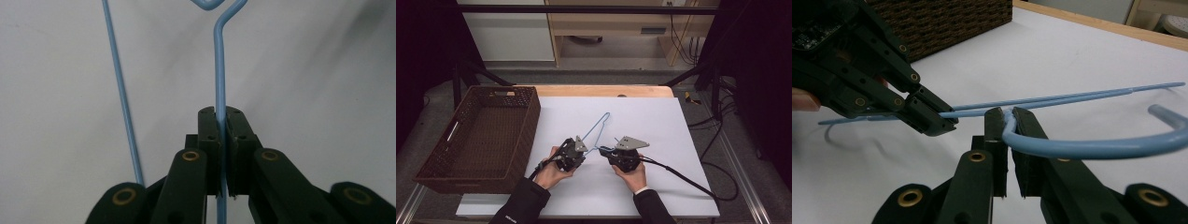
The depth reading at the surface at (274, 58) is 15.2 centimetres.
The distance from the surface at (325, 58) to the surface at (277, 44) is 3.6 centimetres.
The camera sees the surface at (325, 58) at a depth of 14.7 centimetres.
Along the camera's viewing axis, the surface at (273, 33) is 15.8 centimetres out.
